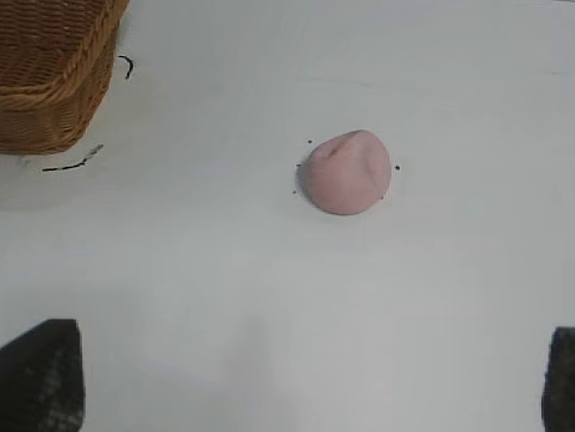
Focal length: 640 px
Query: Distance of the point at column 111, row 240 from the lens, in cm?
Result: Somewhere near 46.2 centimeters.
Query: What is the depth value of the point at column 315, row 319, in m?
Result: Looks like 0.413 meters.
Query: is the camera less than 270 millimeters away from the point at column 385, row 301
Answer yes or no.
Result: no
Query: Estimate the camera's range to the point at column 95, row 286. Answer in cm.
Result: Around 43.2 centimeters.
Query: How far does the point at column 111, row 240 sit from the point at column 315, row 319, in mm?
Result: Straight line: 159 millimeters.
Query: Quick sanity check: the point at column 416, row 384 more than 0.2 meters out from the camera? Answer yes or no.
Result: yes
